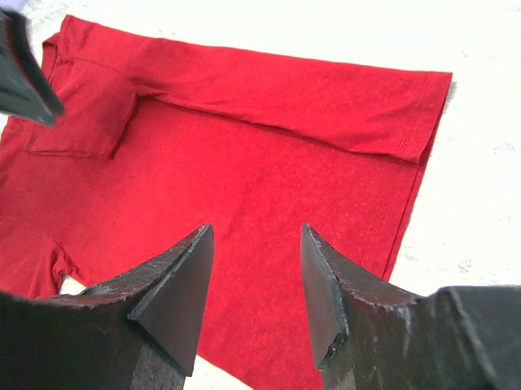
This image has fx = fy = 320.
Looking down the gripper's axis, the fingertips are behind the red cloth at x=180, y=136 by 0.26 m.
To center on the red cloth at x=180, y=136, the arm must translate left.
